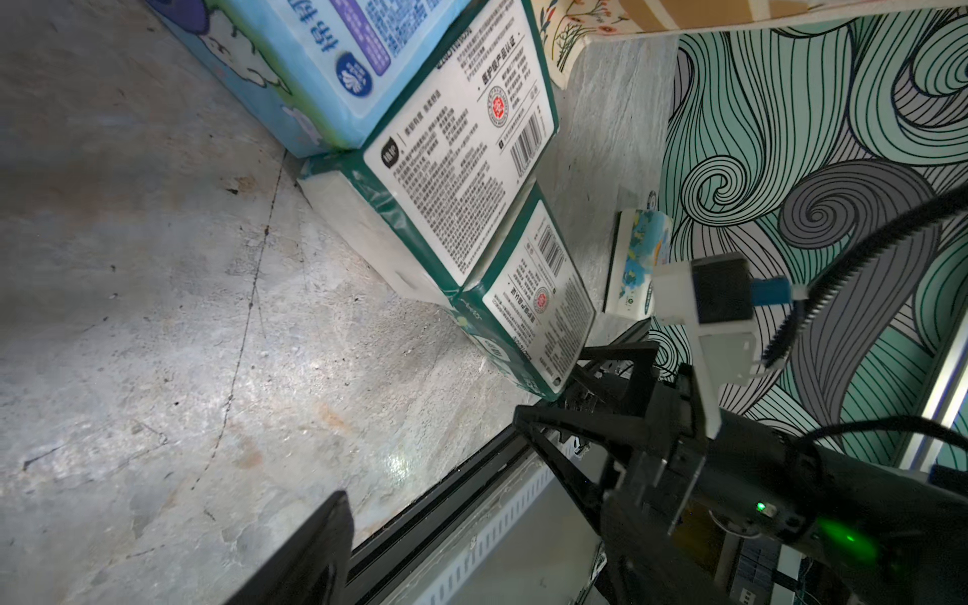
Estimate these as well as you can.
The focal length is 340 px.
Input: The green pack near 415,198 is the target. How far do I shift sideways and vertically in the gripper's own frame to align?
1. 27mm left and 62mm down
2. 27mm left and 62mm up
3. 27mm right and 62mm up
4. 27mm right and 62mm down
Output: 2.
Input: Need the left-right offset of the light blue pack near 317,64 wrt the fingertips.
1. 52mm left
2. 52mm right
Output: 1.
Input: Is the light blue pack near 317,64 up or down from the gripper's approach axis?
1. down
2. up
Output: 2.
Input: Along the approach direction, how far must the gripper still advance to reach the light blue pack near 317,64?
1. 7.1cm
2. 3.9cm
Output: 1.
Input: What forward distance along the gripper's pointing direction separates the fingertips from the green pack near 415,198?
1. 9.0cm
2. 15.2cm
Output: 1.
